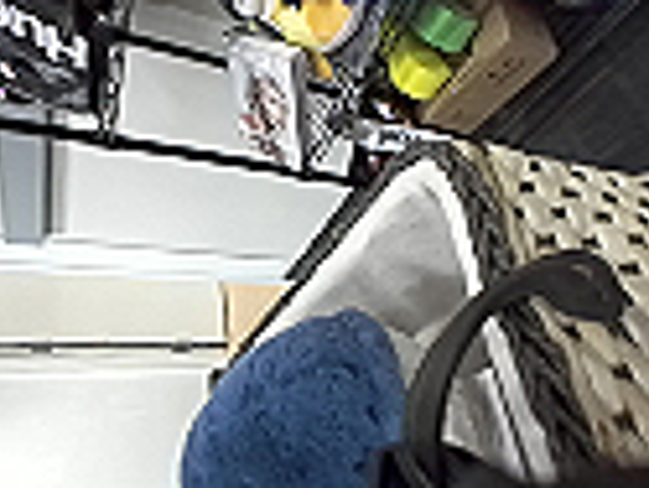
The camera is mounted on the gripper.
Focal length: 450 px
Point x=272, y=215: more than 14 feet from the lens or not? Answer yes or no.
No.

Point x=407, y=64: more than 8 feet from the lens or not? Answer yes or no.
No.

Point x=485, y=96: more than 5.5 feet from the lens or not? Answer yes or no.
No.

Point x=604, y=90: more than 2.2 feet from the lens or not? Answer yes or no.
Yes.

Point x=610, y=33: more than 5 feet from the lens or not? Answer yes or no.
No.

